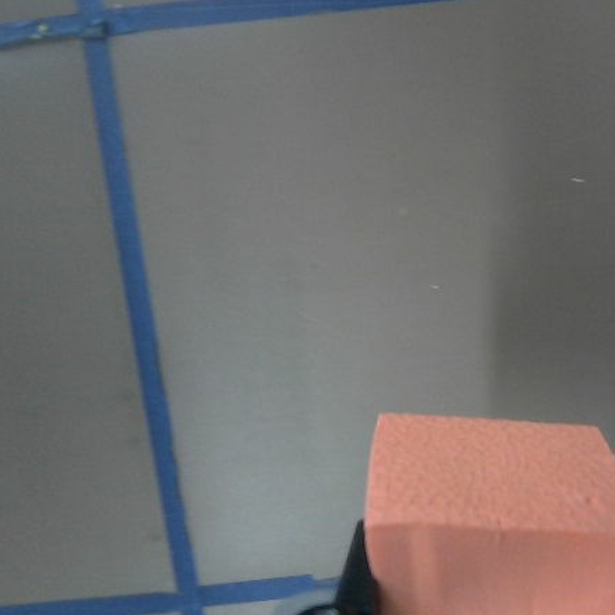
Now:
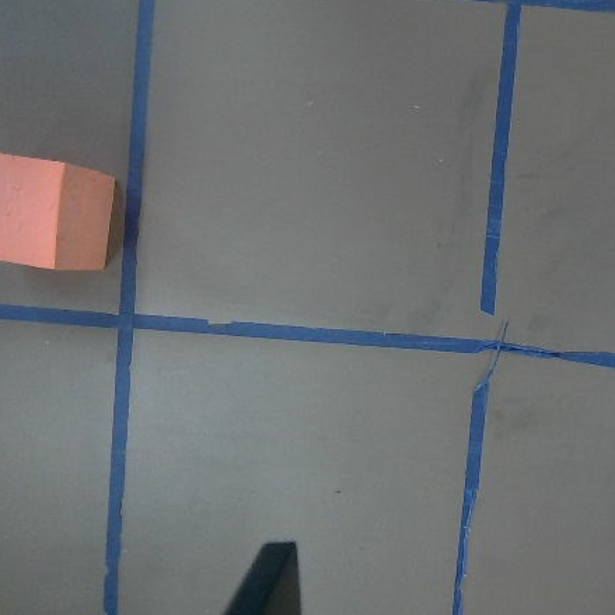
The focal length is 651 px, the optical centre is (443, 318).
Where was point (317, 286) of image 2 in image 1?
hidden
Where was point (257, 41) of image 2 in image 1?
[303, 130]
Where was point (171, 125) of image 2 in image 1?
[195, 293]
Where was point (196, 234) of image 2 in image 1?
[270, 454]
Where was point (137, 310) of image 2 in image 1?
[205, 582]
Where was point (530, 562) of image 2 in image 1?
out of view
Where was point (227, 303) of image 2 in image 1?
[338, 547]
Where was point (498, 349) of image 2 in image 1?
out of view
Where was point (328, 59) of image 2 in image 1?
[425, 136]
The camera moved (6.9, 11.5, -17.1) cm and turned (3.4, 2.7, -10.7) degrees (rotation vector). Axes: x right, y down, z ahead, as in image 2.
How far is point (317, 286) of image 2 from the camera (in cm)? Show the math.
Match in image 1: hidden, so can't triangulate
Depth ≈ 44.5 cm
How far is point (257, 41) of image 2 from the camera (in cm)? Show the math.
Match in image 1: (303, 130)
Lens distortion: small
Without the rotation = (303, 130) rotated by (-3.4, -2.7, 10.7) degrees = (307, 144)
Parallax in y = 144 − 41 = 103 px
Pixels from centre = 144 − 318 = -174 px
Depth = (focal length × move down − pixels from centre × move ahead) / parallax = (651 × 11.5 − (-174) × (-17.1)) / 103 = (7486.5 − 2975.4) / 103 = 4511.1 / 103 = 43.8 cm
